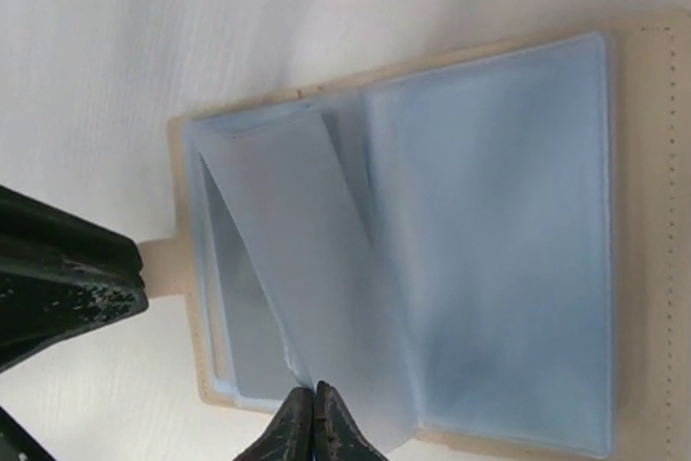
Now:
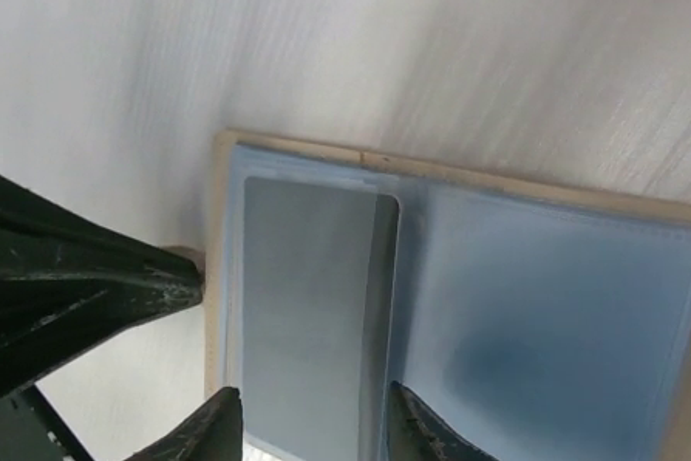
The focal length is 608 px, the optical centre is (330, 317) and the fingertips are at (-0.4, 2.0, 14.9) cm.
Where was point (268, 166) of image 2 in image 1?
[215, 131]
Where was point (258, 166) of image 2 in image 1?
[208, 134]
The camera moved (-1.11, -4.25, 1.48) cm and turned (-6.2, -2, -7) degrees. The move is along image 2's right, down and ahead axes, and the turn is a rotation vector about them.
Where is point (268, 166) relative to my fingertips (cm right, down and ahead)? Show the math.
Same point in image 1: (215, 131)
Lens distortion: small
With the camera's turn undone = (215, 131) rotated by (6.2, 2, 7) degrees = (261, 46)
Disparity in y = 46 - 166 = -120 px
Pixels from centre = 46 - 317 = -271 px
Depth = (focal length × move down - pixels from centre × move ahead) / disparity = (608 × (-4.25) - (-271) × 1.48) / (-120) = (-2584 - (-401.08)) / (-120) = -2182.92 / (-120) = 18.2 cm
Right of the camera = (x - centre x) × depth / focal length = (268 - 330) × 18.2 / 608 = -1.9 cm
Down from the camera = (y - centre y) × depth / focal length = (166 - 317) × 18.2 / 608 = -4.5 cm
From the fingertips = (right, down, depth) - fingertips = (-1.9, -4.5, 18.2) - (-0.4, 2.0, 14.9) = (-1.5, -6.5, 3.3) cm
Is that point where the fingertips would close? no
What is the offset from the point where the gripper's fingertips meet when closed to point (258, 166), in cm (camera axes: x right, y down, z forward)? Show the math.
Same point in image 1: (208, 134)
Lens distortion: small
With the camera's turn undone = (208, 134) rotated by (6.2, 2, 7) degrees = (253, 48)
Disparity in y = 48 - 166 = -118 px
Pixels from centre = 48 - 317 = -269 px
Depth = (focal length × move down - pixels from centre × move ahead) / disparity = (608 × (-4.25) - (-269) × 1.48) / (-118) = (-2584 - (-398.12)) / (-118) = -2185.88 / (-118) = 18.5 cm
Right of the camera = (x - centre x) × depth / focal length = (258 - 330) × 18.5 / 608 = -2.2 cm
Down from the camera = (y - centre y) × depth / focal length = (166 - 317) × 18.5 / 608 = -4.6 cm
From the fingertips = (right, down, depth) - fingertips = (-2.2, -4.6, 18.5) - (-0.4, 2.0, 14.9) = (-1.8, -6.6, 3.6) cm
Is that point where the fingertips would close? no
